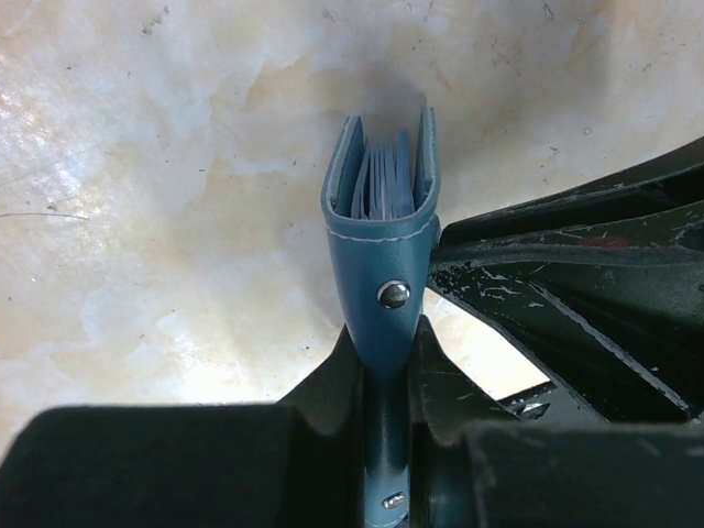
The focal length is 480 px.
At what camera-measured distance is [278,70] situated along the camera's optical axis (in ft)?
0.451

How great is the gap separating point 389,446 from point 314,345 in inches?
3.43

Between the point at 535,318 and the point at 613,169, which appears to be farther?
the point at 613,169

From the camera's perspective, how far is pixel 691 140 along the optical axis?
17.9 centimetres

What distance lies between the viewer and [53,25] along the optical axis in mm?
122

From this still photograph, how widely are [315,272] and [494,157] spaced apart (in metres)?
0.077

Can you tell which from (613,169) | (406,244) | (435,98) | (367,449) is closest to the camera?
(406,244)

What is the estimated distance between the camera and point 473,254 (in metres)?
0.125

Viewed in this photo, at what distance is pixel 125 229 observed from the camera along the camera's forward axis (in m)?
0.153

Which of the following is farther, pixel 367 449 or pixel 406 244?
pixel 367 449

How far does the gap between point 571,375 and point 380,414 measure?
5.7 centimetres

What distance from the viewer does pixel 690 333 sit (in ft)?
0.333

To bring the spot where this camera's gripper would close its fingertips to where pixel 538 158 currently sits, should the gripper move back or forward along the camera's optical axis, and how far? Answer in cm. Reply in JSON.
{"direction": "forward", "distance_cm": 2.1}

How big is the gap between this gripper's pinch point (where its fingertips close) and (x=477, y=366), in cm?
9.5

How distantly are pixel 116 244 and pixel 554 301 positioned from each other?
0.132 m

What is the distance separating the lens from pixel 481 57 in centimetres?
14.6

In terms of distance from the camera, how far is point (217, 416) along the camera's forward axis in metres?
0.036

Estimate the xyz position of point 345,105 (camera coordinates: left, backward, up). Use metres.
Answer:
(0.002, -0.146, 0.049)

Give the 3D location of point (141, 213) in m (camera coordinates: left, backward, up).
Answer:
(0.064, -0.152, 0.015)

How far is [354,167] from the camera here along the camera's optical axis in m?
0.120

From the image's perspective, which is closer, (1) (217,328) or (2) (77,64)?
(2) (77,64)

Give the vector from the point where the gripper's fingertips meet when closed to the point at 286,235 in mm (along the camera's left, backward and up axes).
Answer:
(35, -17, 29)

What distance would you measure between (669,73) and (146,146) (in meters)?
0.179

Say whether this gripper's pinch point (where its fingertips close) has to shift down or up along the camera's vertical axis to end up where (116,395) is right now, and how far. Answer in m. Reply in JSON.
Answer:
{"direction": "down", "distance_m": 0.031}

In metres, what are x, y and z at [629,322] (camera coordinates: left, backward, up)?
(-0.067, -0.109, -0.014)

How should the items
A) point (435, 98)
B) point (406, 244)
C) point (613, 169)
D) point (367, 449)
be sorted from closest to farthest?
point (406, 244), point (367, 449), point (435, 98), point (613, 169)

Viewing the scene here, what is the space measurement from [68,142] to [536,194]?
0.508 ft
